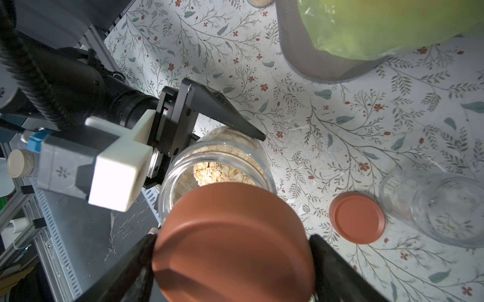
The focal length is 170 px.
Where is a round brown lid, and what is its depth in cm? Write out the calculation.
Location: (232, 251)
Edge pixels: (156, 242), (308, 242)
Size in the image = 308 - 156 = 152 px
Physical size ~ 7.0 cm
Depth = focal length * physical size / size in the image = 170 * 7.0 / 152 = 7.8 cm
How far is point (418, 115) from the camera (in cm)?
29.9
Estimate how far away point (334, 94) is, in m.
0.339
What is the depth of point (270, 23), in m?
0.383
